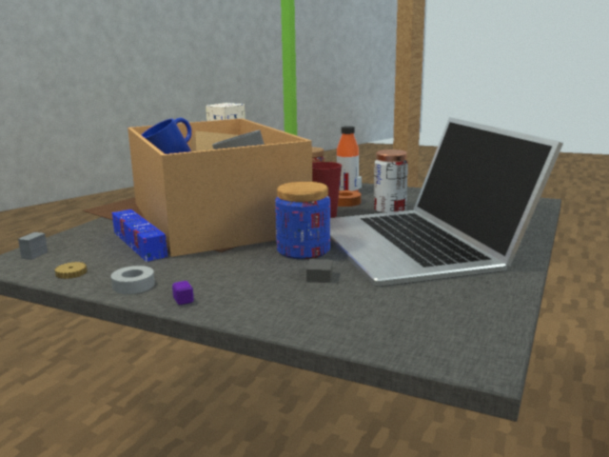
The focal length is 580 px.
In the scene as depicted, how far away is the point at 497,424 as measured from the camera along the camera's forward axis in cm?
154.2

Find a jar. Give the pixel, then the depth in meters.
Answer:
[303,220], 0.915 meters

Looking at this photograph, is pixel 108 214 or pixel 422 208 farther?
pixel 108 214

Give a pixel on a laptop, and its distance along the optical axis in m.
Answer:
(456,209), 1.028 m

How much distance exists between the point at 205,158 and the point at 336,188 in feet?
0.950

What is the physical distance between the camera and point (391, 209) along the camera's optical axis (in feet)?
3.825

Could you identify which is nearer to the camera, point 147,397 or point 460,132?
point 460,132

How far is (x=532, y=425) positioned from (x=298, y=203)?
1023 millimetres

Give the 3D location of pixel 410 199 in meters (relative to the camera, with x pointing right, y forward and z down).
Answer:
(0.230, 1.284, -0.063)

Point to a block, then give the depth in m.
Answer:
[32, 246], 0.957 m

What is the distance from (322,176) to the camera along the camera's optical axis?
3.604ft

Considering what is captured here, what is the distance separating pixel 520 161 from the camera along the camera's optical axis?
90.5cm

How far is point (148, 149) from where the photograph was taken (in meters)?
1.012

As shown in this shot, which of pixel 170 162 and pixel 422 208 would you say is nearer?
pixel 170 162

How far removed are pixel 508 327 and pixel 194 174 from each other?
1.707 ft

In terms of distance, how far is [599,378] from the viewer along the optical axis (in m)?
1.746

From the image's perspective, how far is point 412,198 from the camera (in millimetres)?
1292

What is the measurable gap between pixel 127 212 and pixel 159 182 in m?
0.152

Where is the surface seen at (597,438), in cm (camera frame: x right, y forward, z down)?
(72.4, 148.8, 52.0)

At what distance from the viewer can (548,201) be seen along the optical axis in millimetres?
1249
